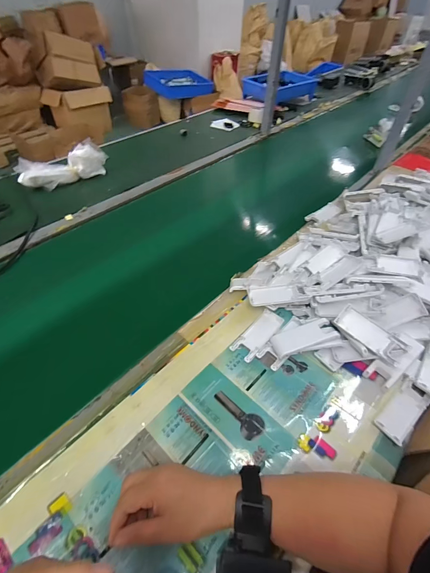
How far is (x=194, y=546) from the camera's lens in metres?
0.316

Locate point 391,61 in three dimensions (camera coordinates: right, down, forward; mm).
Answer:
(1131, -1439, 1837)

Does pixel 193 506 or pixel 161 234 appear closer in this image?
pixel 193 506

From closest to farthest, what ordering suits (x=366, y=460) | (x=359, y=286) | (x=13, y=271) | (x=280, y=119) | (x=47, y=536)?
(x=47, y=536) < (x=366, y=460) < (x=359, y=286) < (x=13, y=271) < (x=280, y=119)

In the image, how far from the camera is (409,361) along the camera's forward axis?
0.437 metres

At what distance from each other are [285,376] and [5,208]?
750 mm

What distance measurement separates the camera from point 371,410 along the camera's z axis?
407mm

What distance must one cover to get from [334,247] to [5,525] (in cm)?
61.9

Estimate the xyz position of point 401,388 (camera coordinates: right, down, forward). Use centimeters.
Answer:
(27.6, 15.1, 42.8)

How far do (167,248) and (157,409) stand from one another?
0.427 metres

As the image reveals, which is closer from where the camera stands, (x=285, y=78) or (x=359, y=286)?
(x=359, y=286)

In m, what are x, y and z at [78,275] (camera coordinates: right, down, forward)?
(-0.292, -0.024, 0.624)

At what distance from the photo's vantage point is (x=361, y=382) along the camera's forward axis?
0.437m

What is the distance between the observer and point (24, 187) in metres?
0.790

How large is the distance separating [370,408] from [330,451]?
3.44 inches

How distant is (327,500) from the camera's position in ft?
0.993

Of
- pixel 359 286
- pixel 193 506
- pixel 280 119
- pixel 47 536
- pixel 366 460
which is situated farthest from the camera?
pixel 280 119

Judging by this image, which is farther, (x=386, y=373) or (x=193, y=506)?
(x=386, y=373)

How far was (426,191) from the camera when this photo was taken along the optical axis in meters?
0.682

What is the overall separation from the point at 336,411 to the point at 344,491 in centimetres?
10.8

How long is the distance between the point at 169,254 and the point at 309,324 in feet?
1.321

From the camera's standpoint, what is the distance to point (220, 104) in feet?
4.178

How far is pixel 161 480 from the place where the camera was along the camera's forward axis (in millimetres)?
304
